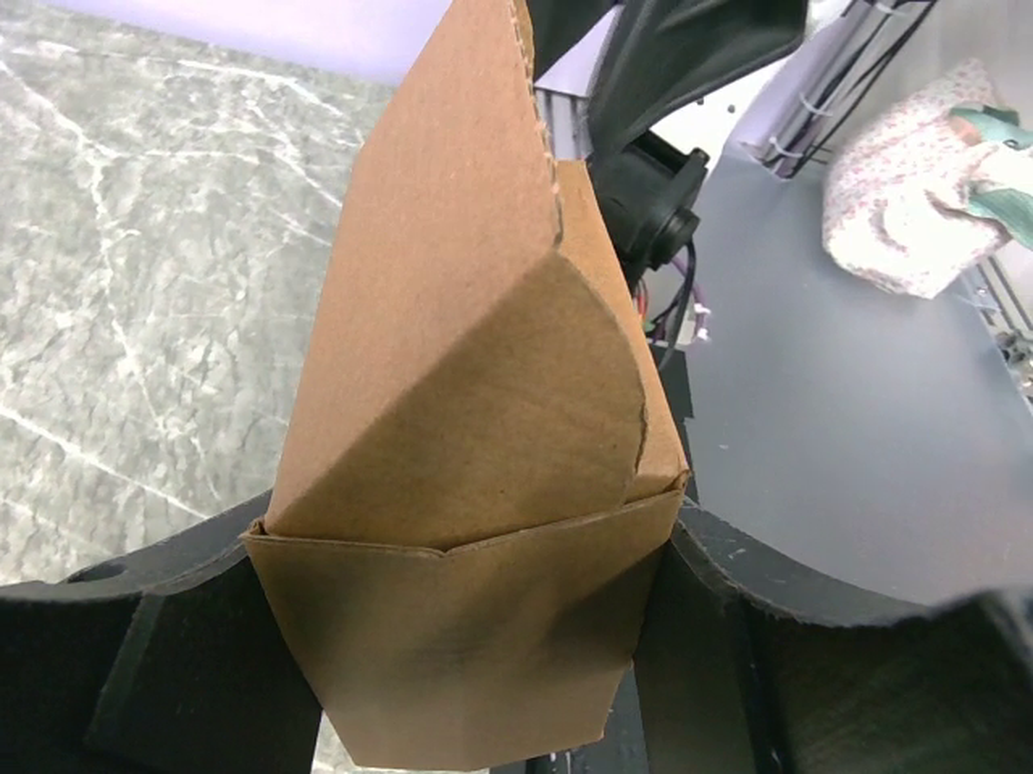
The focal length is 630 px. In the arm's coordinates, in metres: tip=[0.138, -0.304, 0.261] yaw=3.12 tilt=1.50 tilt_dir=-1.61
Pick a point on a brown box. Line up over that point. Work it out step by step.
Brown box: pixel (460, 536)
Where the gripper would land: (403, 677)
Offset right in the picture ≈ -0.013 m (measured in the arm's xy plane; from this camera angle, the point appears right of the landing spot)
Offset up in the picture ≈ -0.041 m (measured in the arm's xy plane; from this camera angle, the point appears above the landing spot)
Picture right, in the arm's axes = (cos(yaw), sin(yaw)) = (cos(3.12), sin(3.12)) = (-1.000, 0.022)
Picture up, in the arm's axes = (-sin(yaw), cos(yaw)) = (-0.022, -1.000)
Move = offset right × picture right + offset up × picture up = -0.013 × (-1.000, 0.022) + (-0.041) × (-0.022, -1.000) = (0.014, 0.041) m
Goal = tip + move = (0.138, -0.304) + (0.014, 0.041) = (0.152, -0.263) m
Distance to move = √(0.014² + 0.041²) = 0.043 m
Lined up before moving (within 0.02 m)? 0.043 ≥ 0.02, so no
